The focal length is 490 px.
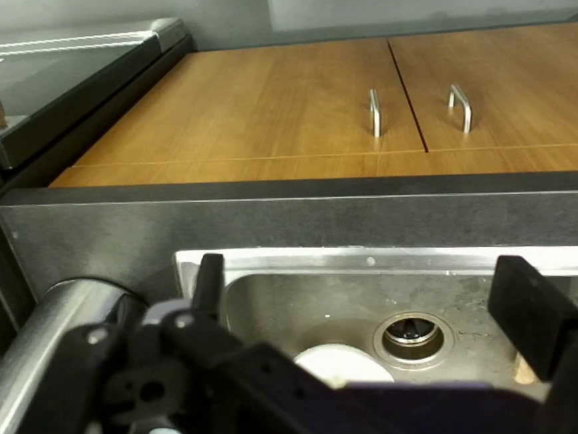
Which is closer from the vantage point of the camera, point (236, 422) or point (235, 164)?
point (236, 422)

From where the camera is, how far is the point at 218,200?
47.8 cm

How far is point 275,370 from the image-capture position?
90 mm

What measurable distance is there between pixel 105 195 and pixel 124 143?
242mm

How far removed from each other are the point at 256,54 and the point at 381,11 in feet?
1.046

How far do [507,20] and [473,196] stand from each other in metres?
0.916

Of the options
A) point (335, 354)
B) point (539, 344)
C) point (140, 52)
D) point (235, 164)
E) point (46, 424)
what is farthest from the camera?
point (140, 52)

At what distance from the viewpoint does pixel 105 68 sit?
80.2 cm

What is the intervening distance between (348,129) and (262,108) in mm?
178

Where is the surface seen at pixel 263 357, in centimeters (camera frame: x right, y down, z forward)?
(-0.5, 2.7, 9.4)

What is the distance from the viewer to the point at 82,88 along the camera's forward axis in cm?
71.5

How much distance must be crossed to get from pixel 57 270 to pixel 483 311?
1.794 feet

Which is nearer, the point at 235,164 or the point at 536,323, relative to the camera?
the point at 536,323

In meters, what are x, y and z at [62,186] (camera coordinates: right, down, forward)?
(-0.284, -0.039, 0.601)

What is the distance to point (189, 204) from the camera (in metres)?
0.481

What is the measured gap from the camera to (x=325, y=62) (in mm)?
1029

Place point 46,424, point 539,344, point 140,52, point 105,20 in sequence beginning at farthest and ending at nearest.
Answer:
point 105,20 → point 140,52 → point 539,344 → point 46,424

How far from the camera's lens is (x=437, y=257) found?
1.569ft

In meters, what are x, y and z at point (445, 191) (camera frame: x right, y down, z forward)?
(0.144, -0.023, 0.456)

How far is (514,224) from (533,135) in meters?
0.208

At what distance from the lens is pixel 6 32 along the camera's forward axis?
1315mm

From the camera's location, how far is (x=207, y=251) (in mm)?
504

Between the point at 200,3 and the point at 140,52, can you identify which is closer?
the point at 140,52
